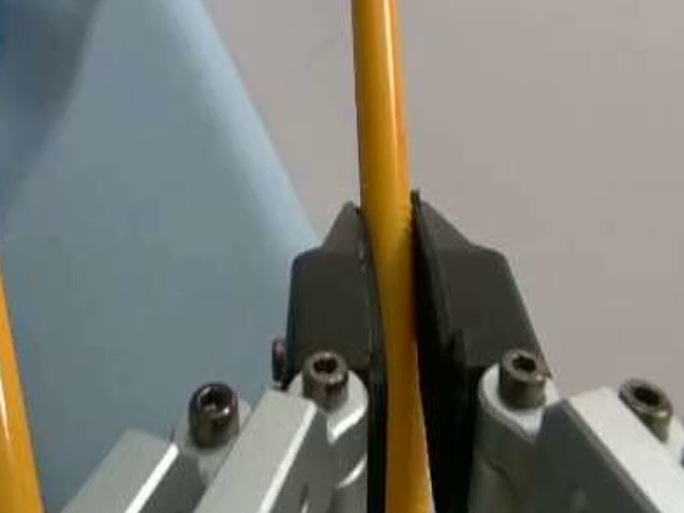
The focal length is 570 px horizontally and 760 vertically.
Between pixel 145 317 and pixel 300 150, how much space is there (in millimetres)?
235

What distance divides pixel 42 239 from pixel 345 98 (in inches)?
15.17

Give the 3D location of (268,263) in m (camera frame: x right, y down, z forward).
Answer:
(-0.084, 0.006, 0.652)

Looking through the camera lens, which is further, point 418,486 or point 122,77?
point 122,77

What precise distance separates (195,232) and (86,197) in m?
0.141

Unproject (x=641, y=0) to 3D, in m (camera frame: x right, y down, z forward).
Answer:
(0.346, -0.222, 0.653)

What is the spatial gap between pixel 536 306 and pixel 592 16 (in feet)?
0.864

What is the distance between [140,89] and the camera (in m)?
0.675

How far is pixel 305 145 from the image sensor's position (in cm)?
68.9

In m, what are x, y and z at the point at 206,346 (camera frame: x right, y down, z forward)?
(-0.154, 0.077, 0.642)

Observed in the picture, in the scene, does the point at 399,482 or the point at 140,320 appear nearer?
the point at 399,482

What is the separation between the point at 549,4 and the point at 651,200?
20.7cm

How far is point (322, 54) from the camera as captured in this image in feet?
2.281

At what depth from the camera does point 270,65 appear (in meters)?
0.697

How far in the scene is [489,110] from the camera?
0.670 m

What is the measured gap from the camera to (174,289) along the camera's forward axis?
65.1 centimetres

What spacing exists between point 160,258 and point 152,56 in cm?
18.5

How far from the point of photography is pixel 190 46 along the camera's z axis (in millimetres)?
688

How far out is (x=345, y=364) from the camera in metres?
0.092

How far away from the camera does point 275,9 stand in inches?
27.62
